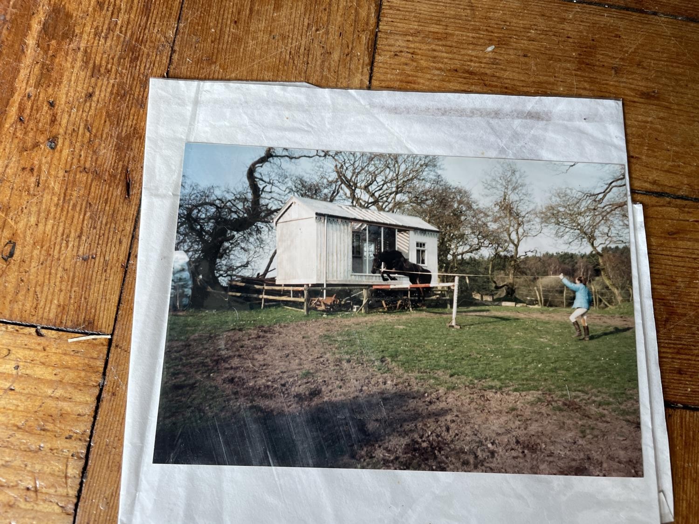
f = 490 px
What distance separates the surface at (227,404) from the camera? roughly 15.3 centimetres
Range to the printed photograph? roughly 16.2 centimetres
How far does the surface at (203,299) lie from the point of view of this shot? roughly 15.9 centimetres
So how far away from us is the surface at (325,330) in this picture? roughly 15.9 centimetres
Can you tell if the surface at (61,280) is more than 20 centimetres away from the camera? no
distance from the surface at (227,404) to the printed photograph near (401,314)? roughly 6.2 centimetres
